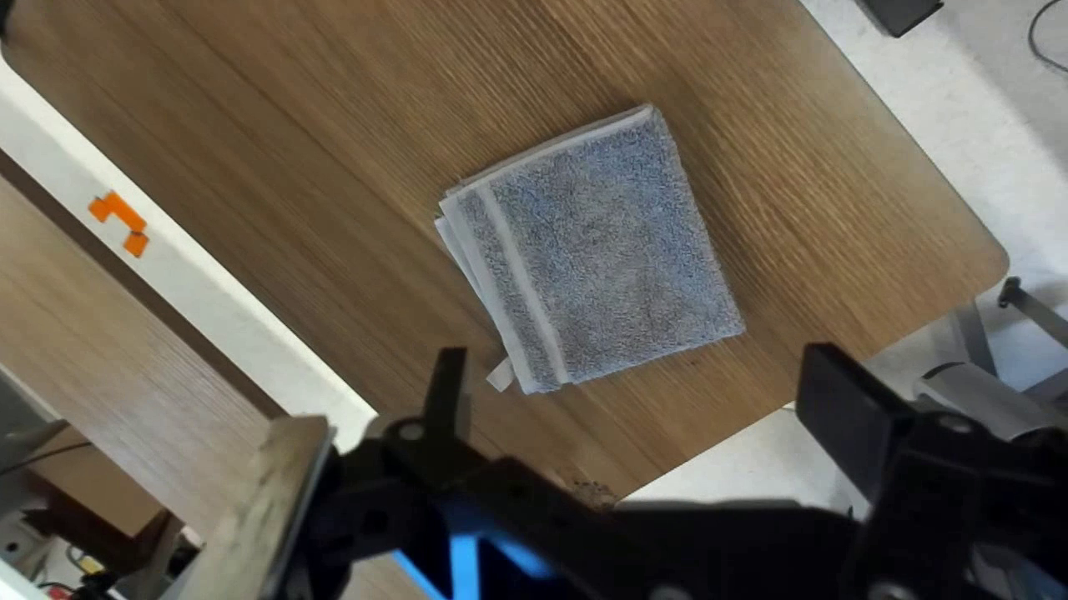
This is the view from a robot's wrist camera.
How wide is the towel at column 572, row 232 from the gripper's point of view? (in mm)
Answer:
175mm
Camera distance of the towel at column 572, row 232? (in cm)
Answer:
43.0cm
